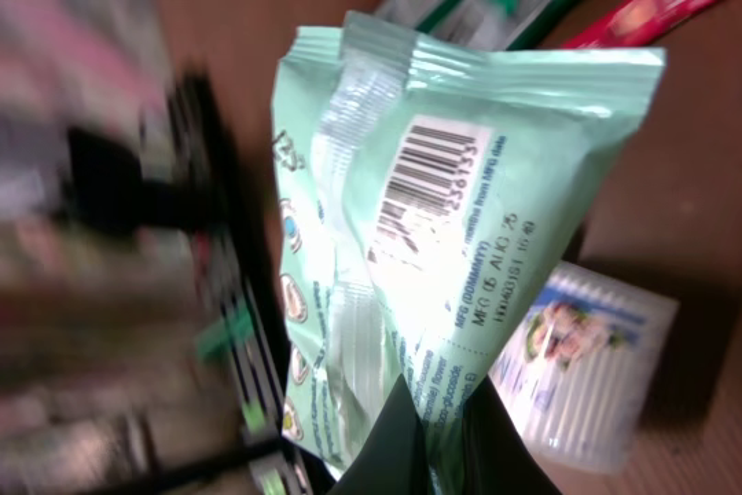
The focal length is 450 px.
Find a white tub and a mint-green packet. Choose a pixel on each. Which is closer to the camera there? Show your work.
White tub: pixel (584, 358), depth ≈ 19.4 cm
Mint-green packet: pixel (412, 234), depth ≈ 8.1 cm
Compare the depths: 8.1 < 19.4
Closer: mint-green packet
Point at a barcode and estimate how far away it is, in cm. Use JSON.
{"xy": [437, 172], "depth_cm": 7.8}
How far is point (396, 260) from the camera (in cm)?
8.3
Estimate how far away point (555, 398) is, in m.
0.20
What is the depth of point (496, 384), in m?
0.22
